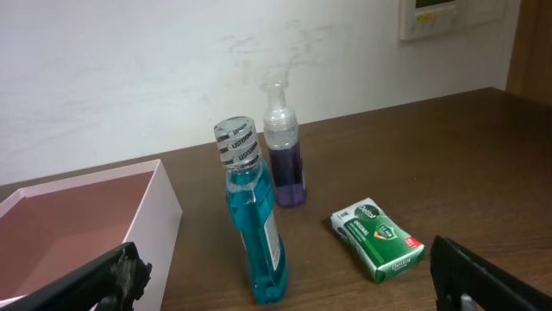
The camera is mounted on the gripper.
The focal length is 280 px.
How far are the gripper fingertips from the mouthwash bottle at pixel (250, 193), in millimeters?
119 millimeters
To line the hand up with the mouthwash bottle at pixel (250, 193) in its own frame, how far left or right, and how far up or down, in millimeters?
left: 18 millimeters, then down: 44 millimeters
